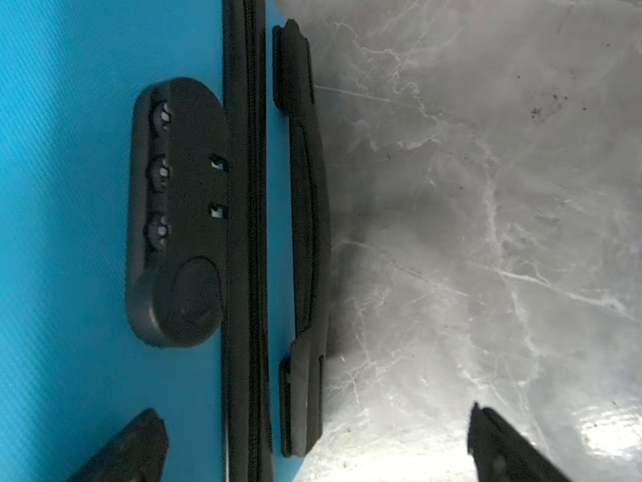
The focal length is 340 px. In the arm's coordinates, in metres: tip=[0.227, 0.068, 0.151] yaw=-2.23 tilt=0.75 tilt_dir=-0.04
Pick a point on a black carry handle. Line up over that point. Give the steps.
Black carry handle: pixel (300, 369)
Where the gripper would land: (414, 341)
Offset right in the image: about -0.030 m
Offset up in the image: about 0.001 m
Image right, in the arm's axes = (cos(yaw), sin(yaw)) = (cos(-2.23), sin(-2.23)) = (-0.612, -0.790)
Image up, in the arm's axes = (-sin(yaw), cos(yaw)) = (0.790, -0.612)
Move = offset right * image right + offset up * image up = -0.030 * (-0.612, -0.790) + 0.001 * (0.790, -0.612) = (0.019, 0.023) m
Target = tip + move = (0.227, 0.068) + (0.019, 0.023) = (0.246, 0.091) m
Distance to move = sqrt(0.019^2 + 0.023^2) = 0.030 m
Lined up already (within 0.02 m)? 0.030 >= 0.02, so no
